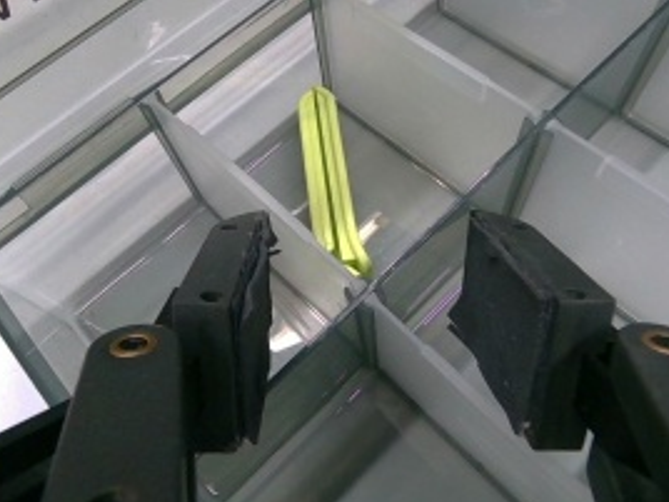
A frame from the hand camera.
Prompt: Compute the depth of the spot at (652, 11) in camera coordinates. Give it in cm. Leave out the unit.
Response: 12.2

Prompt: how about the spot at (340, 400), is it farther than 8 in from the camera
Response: no

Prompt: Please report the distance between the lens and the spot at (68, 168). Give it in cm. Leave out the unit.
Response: 10.2

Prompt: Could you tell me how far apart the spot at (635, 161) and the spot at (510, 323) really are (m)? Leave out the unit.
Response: 0.093

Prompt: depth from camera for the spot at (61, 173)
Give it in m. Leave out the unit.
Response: 0.101

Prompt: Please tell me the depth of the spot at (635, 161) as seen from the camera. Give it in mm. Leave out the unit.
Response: 143

